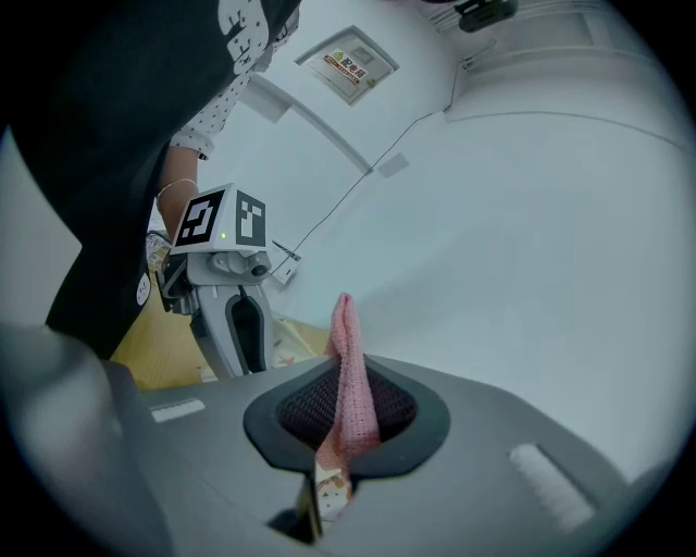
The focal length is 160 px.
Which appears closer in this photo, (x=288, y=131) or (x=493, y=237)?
(x=493, y=237)

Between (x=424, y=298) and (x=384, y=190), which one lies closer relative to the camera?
(x=424, y=298)

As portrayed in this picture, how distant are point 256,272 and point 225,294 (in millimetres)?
42

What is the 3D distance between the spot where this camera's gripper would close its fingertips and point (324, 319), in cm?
72.7

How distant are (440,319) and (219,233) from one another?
0.495 m

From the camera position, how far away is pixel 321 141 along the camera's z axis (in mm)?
847

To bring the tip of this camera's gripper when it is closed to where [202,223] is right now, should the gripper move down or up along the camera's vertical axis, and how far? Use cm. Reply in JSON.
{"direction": "up", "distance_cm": 9.6}

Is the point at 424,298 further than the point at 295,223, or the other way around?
the point at 295,223

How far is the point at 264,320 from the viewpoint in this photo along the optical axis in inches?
7.07

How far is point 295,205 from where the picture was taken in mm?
1002

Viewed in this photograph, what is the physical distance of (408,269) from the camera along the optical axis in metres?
0.581

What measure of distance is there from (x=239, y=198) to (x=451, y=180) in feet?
2.621

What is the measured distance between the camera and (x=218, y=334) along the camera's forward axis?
113 millimetres

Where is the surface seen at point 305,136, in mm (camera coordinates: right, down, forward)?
(-272, -838, 804)

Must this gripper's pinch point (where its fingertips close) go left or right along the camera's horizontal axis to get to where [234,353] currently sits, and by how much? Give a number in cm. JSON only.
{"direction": "left", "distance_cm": 9.6}

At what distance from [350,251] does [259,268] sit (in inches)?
29.32

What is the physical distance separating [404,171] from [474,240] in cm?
72.4

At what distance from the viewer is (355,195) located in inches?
42.54

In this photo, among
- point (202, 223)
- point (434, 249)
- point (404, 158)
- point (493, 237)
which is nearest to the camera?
point (202, 223)

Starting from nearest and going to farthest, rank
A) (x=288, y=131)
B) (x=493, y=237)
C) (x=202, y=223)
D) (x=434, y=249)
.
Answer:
(x=202, y=223)
(x=493, y=237)
(x=434, y=249)
(x=288, y=131)

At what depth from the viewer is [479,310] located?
1.137ft

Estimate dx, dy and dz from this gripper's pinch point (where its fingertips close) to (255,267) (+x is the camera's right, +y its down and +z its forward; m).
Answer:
(-0.094, -0.061, 0.054)

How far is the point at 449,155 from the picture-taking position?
665 millimetres

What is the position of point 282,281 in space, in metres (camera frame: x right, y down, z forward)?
(-0.503, 0.050, 1.165)

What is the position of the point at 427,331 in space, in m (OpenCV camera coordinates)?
(0.220, 0.161, 0.424)

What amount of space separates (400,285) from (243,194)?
0.539 m

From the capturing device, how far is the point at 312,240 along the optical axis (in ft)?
3.807
